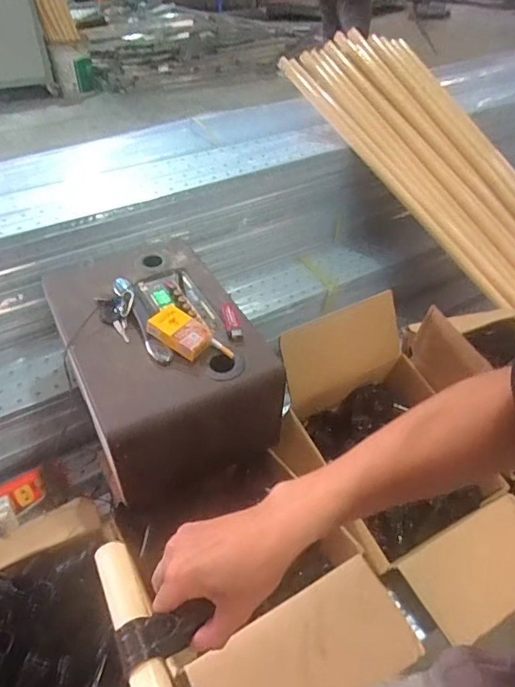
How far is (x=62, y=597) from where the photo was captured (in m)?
0.709

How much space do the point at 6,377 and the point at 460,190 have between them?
118.5 centimetres

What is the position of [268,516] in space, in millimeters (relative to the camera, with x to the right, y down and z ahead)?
(8, 132, 378)

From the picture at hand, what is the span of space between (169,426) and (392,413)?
483 mm

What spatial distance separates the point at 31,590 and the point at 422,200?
1.194 m

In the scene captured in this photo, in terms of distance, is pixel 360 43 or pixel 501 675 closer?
pixel 501 675

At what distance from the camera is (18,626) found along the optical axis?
26.50 inches

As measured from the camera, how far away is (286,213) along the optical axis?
126.4cm

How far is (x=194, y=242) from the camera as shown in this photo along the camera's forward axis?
115.9cm

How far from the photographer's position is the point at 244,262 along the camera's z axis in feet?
4.079

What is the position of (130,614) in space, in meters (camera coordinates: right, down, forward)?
(-0.104, 0.222, 0.407)

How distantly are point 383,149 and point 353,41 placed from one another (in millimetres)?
334

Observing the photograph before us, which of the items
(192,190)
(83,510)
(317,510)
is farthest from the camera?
(192,190)

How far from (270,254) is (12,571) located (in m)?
0.880

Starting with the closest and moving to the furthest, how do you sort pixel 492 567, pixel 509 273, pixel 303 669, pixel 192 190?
pixel 303 669 → pixel 492 567 → pixel 192 190 → pixel 509 273

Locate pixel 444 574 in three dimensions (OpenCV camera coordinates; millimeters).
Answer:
(285, 351, 755)

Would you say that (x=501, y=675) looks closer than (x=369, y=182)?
Yes

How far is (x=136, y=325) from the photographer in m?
0.785

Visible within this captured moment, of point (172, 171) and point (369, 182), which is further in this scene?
point (369, 182)

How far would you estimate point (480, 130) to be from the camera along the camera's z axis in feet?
4.853

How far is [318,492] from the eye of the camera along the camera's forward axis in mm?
384

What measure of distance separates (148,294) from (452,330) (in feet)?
1.797

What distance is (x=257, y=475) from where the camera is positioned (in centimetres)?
89.7
